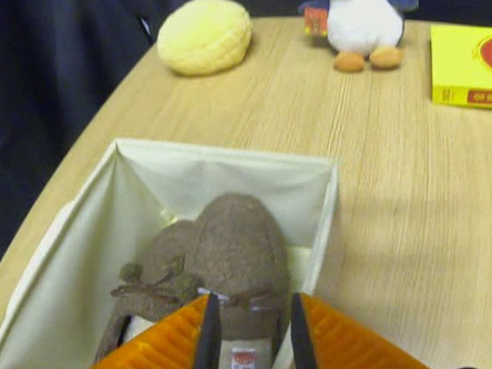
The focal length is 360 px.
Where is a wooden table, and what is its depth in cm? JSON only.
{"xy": [485, 238], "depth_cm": 32.7}
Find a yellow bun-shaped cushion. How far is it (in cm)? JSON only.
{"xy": [204, 36], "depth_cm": 56.4}
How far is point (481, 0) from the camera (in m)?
0.587
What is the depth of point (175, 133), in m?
0.545
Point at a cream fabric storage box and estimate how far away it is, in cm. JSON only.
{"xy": [62, 283], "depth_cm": 24.8}
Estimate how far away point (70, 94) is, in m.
0.993
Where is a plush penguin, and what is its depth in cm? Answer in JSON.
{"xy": [358, 9], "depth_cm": 51.1}
